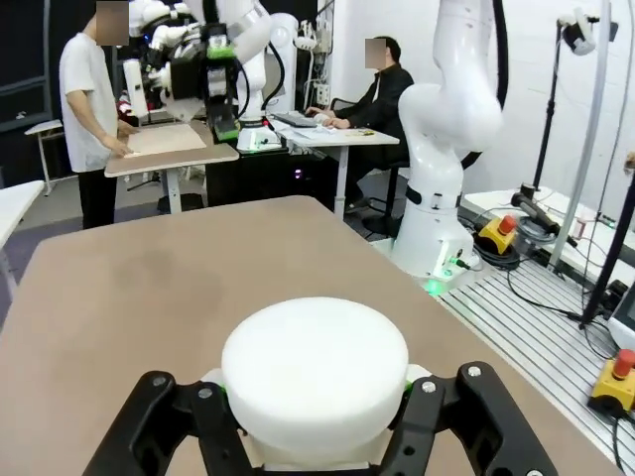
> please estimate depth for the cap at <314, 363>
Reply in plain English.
The range from the camera to the cap at <314, 363> is 3.9 in.
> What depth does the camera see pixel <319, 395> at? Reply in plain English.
The camera is separated from pixel <319, 395> by 3.5 in.
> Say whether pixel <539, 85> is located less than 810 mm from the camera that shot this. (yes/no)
No.
